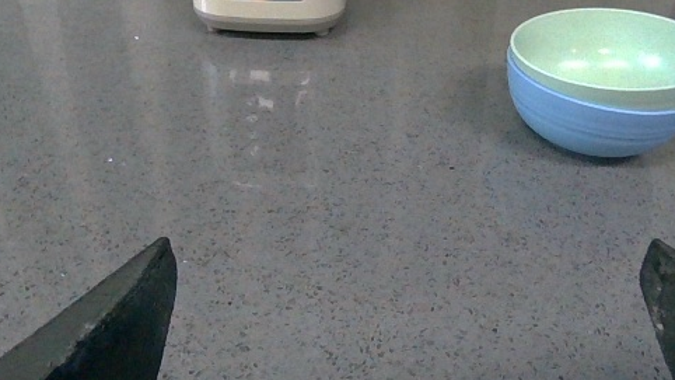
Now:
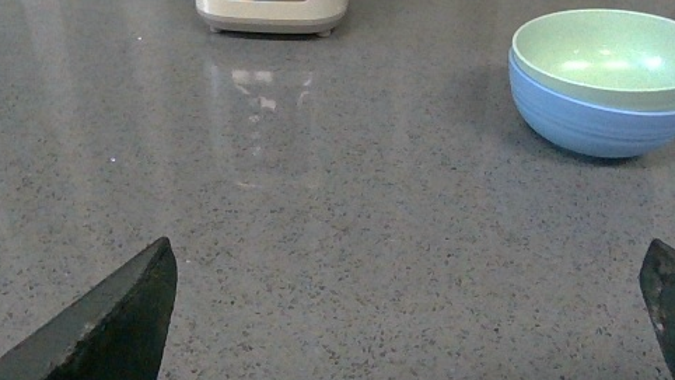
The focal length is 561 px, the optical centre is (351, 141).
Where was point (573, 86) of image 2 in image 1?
[571, 85]
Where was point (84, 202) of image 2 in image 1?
[81, 202]
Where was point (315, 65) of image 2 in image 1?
[313, 64]
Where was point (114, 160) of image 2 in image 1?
[111, 160]
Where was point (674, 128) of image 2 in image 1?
[672, 127]
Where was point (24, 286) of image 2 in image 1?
[20, 287]
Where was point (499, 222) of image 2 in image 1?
[497, 221]
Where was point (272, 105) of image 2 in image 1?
[269, 105]
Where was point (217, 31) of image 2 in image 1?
[215, 30]
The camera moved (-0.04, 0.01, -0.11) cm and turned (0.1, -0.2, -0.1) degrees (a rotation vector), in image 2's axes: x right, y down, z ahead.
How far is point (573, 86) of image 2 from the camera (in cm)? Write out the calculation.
In image 1: (571, 85)
Lens distortion: small
With the camera's turn undone = (571, 85) rotated by (-0.1, 0.2, 0.1) degrees = (573, 86)
Disparity in x = 573 - 573 = 0 px, too small to triangulate
Estimated depth ~ 34.9 cm
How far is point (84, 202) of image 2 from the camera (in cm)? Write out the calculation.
In image 1: (81, 202)
Lens distortion: small
With the camera's turn undone = (81, 202) rotated by (-0.1, 0.2, 0.1) degrees = (83, 202)
Disparity in x = 83 - 84 = -1 px, too small to triangulate
Estimated depth ~ 33.7 cm
